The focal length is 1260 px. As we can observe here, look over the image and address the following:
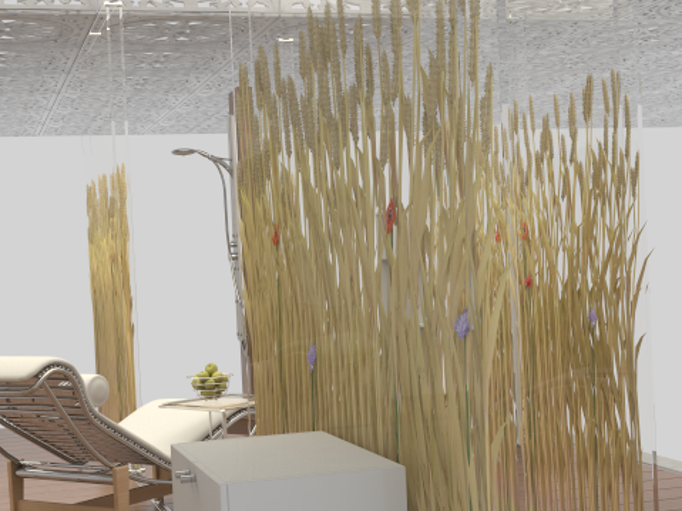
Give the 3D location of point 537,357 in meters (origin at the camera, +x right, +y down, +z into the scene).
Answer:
(0.74, 0.39, 4.74)

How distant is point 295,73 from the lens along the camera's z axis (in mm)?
3081

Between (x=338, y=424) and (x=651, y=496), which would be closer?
(x=338, y=424)

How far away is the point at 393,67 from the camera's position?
93.9 inches

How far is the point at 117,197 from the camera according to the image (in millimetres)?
6902

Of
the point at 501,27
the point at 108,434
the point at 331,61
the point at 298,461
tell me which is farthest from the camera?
the point at 108,434

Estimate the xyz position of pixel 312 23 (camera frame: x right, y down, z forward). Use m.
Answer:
(-0.07, -0.53, 2.92)

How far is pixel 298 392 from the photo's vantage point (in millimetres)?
3192

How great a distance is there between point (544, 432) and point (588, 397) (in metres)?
0.40

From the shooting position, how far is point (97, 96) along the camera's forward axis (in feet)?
24.7

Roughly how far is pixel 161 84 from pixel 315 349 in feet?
28.8

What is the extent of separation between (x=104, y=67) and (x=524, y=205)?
3.17 meters

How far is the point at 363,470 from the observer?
2.37 m

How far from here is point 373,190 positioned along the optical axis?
2531mm

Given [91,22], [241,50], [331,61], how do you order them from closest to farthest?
1. [331,61]
2. [241,50]
3. [91,22]

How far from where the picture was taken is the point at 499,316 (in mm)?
2071

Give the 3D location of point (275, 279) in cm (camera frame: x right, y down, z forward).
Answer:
(-17, 6, 338)

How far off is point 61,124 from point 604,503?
35.5 feet

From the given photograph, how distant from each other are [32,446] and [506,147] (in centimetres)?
683

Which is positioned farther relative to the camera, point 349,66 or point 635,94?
point 635,94

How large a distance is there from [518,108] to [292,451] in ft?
8.21

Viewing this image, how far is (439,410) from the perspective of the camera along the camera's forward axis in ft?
7.30

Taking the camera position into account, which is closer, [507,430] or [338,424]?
[507,430]
